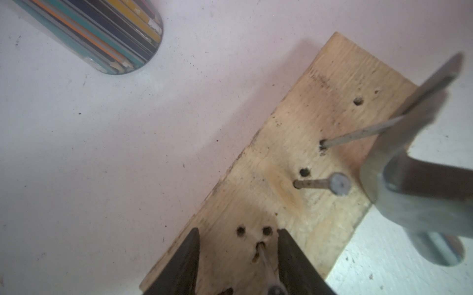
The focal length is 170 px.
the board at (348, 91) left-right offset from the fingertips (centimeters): right by 7.7
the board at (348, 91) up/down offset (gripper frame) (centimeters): up by 6.8
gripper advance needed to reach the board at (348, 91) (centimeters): 5.4
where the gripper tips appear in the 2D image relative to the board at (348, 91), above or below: below
